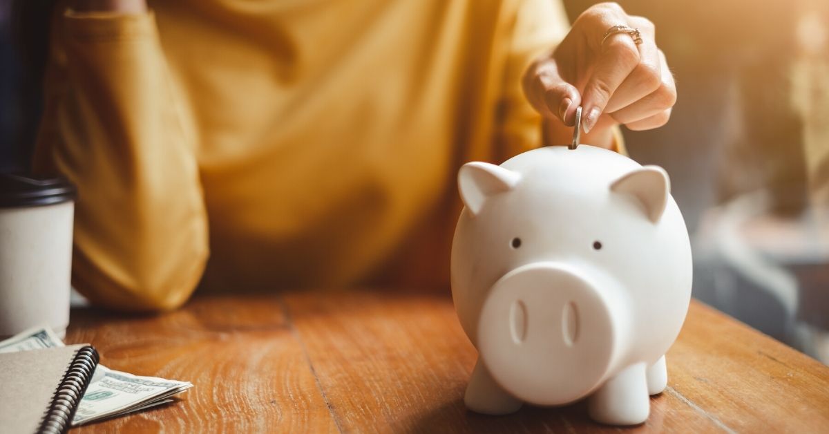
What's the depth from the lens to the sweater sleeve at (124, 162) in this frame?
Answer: Somewhere near 89.6 cm.
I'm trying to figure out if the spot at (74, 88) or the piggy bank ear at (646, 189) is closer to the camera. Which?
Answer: The piggy bank ear at (646, 189).
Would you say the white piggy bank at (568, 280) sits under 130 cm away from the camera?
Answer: Yes
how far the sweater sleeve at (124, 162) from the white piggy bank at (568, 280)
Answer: roughly 44.6 cm
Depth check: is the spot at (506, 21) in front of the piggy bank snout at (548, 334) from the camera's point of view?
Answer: No
